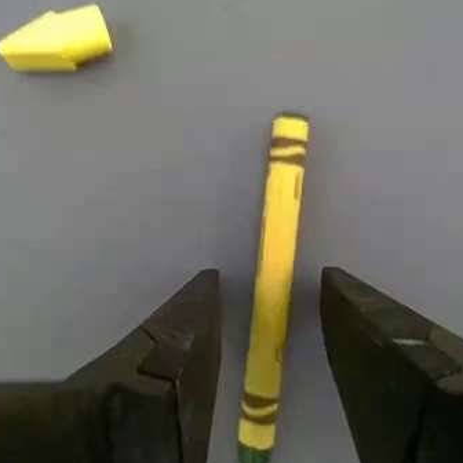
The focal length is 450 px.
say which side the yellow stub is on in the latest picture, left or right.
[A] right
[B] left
B
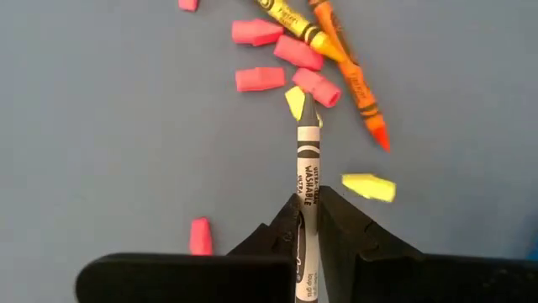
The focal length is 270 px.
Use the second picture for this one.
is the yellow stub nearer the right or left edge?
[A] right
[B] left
A
